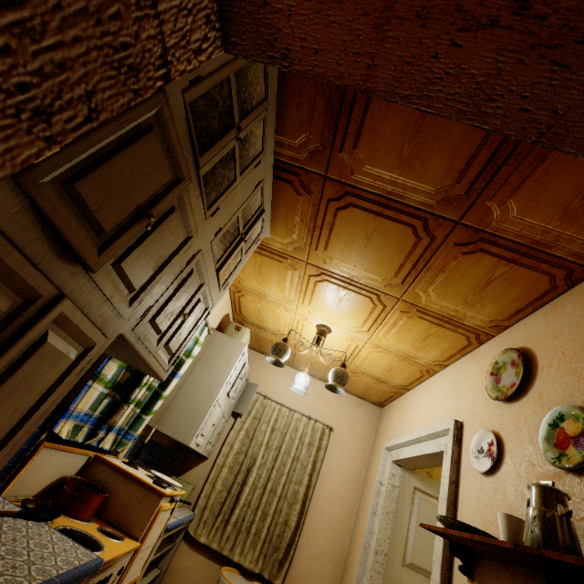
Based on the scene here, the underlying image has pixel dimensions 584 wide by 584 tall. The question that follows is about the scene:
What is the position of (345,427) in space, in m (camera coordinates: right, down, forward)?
(0.76, 1.93, 4.16)

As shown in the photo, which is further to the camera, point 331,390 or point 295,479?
point 295,479

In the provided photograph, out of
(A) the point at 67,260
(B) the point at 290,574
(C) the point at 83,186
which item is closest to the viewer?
(C) the point at 83,186

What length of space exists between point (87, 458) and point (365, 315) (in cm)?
240

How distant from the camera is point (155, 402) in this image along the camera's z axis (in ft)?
8.27

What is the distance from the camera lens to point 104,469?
6.60 ft

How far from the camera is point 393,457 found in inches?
126

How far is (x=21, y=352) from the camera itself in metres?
0.74

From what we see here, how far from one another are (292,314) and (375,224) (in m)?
1.62

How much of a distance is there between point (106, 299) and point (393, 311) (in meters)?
2.19

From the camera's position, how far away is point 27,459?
4.90 feet

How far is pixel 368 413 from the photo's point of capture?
14.1 ft

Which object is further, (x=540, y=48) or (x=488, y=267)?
(x=488, y=267)

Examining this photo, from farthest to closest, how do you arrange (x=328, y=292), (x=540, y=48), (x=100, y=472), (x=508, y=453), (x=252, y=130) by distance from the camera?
(x=328, y=292) → (x=100, y=472) → (x=508, y=453) → (x=252, y=130) → (x=540, y=48)

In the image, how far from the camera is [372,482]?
354 cm

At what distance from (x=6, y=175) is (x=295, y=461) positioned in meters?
4.14

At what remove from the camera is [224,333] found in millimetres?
3480

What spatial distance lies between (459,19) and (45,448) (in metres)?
2.38

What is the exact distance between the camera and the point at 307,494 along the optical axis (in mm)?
3574

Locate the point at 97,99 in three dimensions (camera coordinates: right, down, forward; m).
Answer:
(-0.33, -0.33, 0.50)

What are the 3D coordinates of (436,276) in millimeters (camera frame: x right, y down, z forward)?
(1026, -107, 2072)

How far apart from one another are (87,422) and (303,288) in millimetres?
1906

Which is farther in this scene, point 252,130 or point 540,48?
point 252,130
